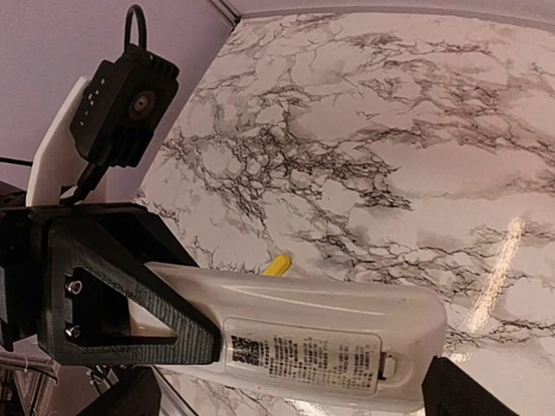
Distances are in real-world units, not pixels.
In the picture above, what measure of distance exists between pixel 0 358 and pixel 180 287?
33.27 inches

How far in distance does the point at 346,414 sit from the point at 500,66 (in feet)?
1.544

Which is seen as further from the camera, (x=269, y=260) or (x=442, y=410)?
(x=269, y=260)

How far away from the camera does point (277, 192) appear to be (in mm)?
494

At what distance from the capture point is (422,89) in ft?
1.381

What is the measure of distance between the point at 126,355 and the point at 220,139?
20.53 inches

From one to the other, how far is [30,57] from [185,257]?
64.2 cm

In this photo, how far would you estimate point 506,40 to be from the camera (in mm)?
370

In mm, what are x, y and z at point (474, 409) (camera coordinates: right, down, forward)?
(47, 48, 63)

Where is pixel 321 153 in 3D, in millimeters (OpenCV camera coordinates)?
(61, -75, 476)

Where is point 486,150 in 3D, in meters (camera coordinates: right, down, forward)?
(0.241, -0.067, 0.347)

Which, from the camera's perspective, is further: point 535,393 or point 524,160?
point 524,160

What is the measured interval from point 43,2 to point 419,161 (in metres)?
0.728

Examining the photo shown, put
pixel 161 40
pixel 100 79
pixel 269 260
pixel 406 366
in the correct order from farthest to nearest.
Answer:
pixel 161 40, pixel 269 260, pixel 100 79, pixel 406 366

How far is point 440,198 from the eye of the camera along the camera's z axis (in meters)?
0.362

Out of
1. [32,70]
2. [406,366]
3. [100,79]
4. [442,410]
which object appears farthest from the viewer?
[32,70]

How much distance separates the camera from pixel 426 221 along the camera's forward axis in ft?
1.189

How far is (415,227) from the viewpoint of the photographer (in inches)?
14.44

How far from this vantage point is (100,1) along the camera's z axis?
1.885 ft

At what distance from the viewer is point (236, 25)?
0.804 m

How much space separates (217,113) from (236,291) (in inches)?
22.52

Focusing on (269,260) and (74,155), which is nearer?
(74,155)

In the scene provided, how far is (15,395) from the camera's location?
0.854 metres
